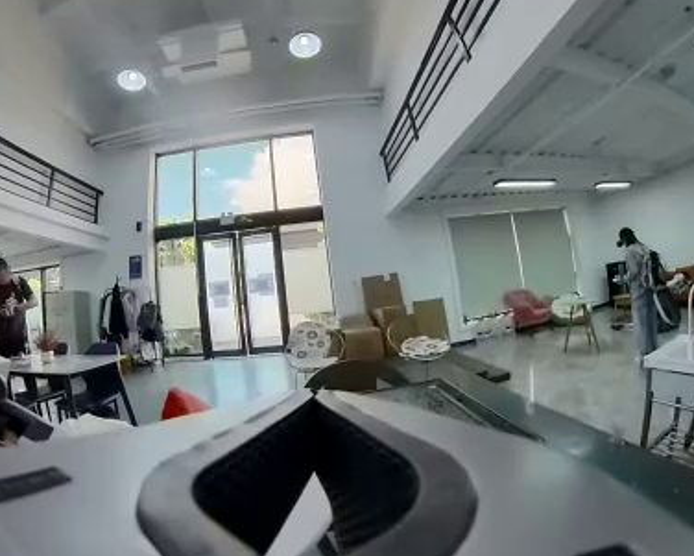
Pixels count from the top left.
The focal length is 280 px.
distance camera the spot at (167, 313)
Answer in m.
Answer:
approximately 4.366 metres
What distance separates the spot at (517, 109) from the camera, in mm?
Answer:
approximately 2151 millimetres
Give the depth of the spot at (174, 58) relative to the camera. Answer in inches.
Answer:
approximately 115.6 inches
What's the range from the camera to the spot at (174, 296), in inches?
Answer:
approximately 172.8 inches
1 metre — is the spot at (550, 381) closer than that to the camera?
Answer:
no
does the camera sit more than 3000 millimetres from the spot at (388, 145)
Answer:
yes
